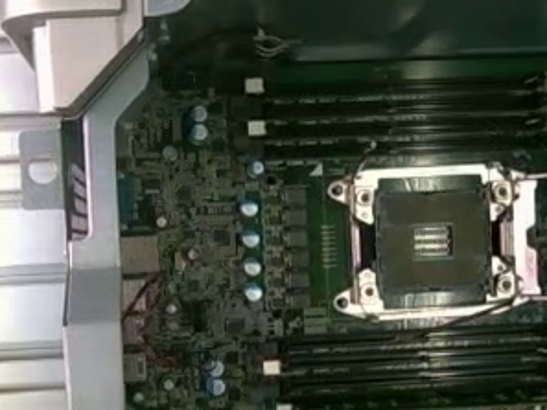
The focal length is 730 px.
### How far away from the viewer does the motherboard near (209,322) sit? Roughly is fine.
The distance between the lens and the motherboard near (209,322) is 35 centimetres.

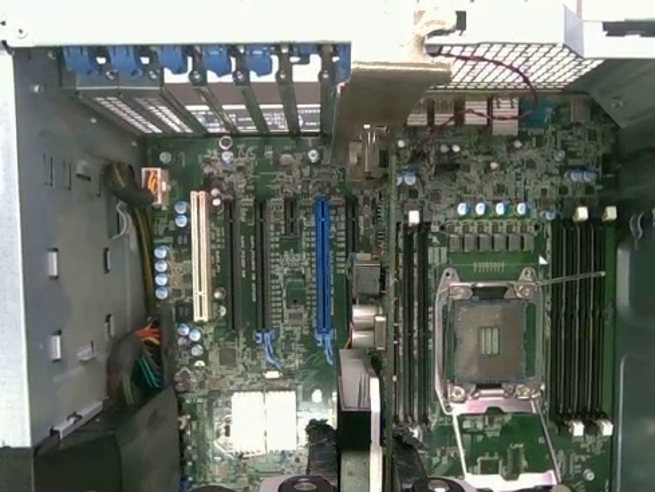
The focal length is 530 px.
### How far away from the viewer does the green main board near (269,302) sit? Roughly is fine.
The distance between the lens and the green main board near (269,302) is 36 centimetres.

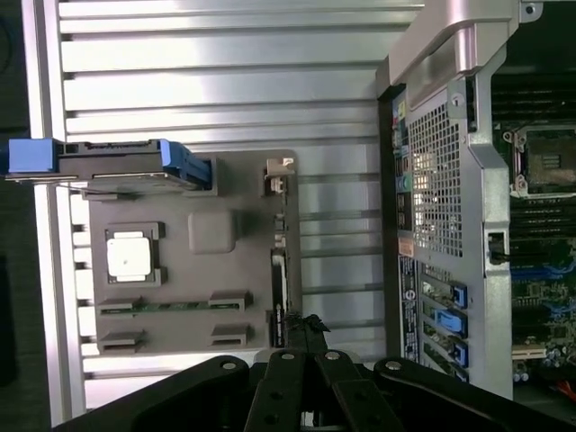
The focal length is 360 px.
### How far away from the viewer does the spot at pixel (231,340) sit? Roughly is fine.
The distance between the lens and the spot at pixel (231,340) is 36 centimetres.

